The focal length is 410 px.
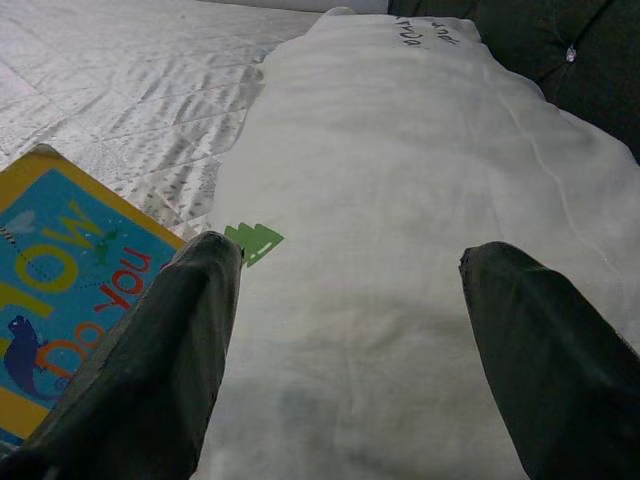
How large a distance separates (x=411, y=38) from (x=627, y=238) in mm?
289

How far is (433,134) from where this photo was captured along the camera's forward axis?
0.25 meters

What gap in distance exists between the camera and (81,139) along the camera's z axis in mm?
533

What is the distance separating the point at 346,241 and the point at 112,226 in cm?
18.1

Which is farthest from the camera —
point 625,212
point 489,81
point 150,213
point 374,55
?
point 150,213

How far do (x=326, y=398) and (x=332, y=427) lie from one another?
1.3 cm

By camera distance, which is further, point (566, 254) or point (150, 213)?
point (150, 213)

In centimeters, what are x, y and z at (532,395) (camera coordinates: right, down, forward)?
(3.7, 2.8, 7.1)

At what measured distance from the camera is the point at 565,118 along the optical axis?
295 mm

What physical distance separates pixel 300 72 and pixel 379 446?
323 millimetres

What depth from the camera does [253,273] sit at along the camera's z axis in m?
0.21

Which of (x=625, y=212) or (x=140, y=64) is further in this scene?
(x=140, y=64)

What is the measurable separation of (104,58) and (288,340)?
32.02 inches

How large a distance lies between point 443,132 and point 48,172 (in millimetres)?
259

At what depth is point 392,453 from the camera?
174 mm

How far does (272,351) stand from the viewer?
0.18 meters

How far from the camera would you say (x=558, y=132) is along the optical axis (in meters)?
0.26

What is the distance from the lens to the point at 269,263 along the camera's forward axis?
213mm

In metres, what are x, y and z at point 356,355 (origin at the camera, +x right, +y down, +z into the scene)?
(0.016, 0.051, 0.173)

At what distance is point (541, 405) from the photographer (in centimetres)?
6.8

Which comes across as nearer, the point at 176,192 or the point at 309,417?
the point at 309,417

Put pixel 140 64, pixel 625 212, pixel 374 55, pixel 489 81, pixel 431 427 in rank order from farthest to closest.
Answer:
pixel 140 64 → pixel 374 55 → pixel 489 81 → pixel 625 212 → pixel 431 427

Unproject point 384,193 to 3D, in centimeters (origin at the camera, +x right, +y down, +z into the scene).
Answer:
(3.5, -2.3, 21.7)
